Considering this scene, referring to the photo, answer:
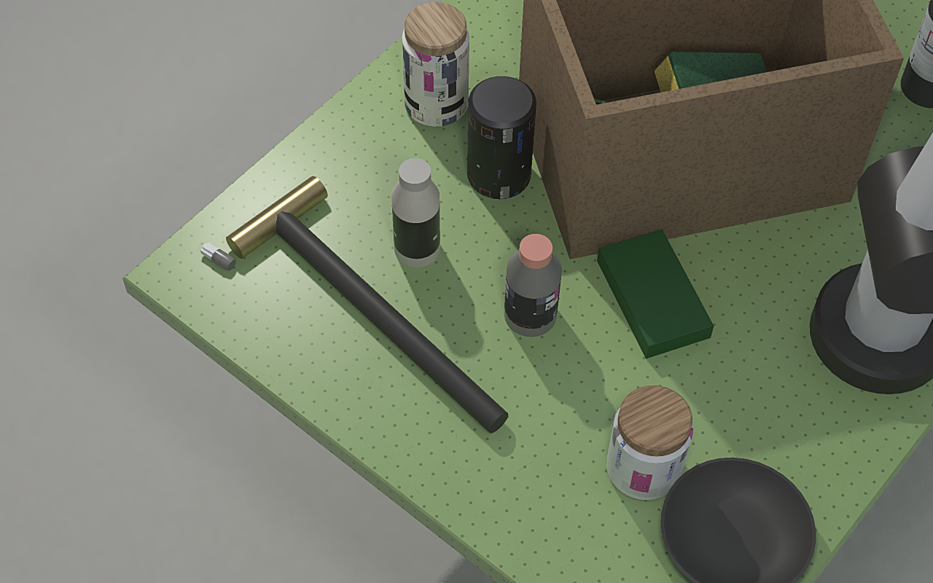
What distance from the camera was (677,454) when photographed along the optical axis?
4.364ft

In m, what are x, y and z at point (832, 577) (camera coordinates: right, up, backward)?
(0.477, -0.374, -2.015)

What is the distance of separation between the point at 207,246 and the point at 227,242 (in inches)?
0.79

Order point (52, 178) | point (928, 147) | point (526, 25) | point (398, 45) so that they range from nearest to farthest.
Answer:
point (928, 147) < point (526, 25) < point (398, 45) < point (52, 178)

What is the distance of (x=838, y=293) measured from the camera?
147.8cm

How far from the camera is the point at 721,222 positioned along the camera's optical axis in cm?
155.2

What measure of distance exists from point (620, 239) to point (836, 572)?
724 mm

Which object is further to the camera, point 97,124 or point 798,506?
point 97,124

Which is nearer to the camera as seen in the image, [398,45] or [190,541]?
[398,45]

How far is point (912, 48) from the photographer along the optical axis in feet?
5.33

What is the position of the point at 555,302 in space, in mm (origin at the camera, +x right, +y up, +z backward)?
(84, -11, -1457)

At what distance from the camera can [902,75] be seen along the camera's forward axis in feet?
5.49

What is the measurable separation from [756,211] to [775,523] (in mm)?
335

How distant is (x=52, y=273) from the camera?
2262 millimetres

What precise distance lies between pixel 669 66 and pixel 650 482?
41.9 centimetres

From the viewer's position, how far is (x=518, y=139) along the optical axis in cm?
149.8

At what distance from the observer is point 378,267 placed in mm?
1531
